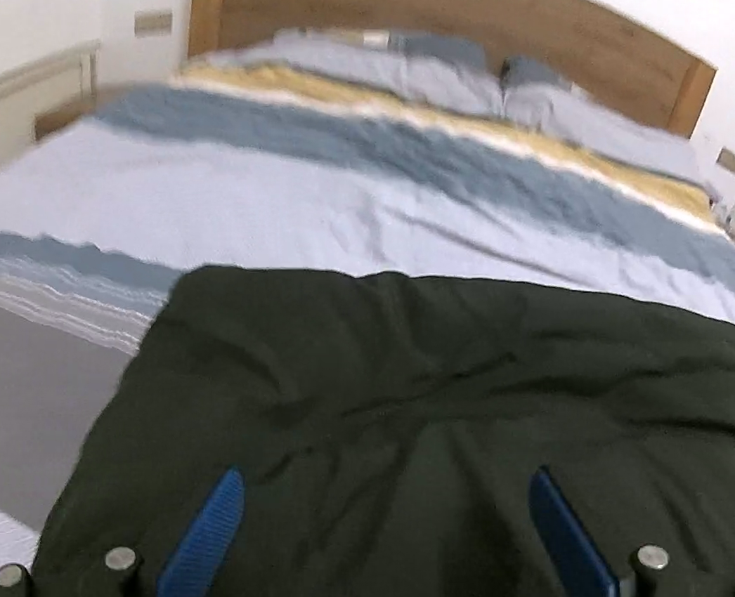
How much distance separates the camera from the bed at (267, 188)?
Roughly 53.0 cm

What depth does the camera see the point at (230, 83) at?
Roughly 93.8 cm

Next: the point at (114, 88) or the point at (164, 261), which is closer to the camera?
The point at (164, 261)

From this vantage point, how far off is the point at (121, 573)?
Roughly 6.0 cm

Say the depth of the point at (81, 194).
Roughly 45.5 cm

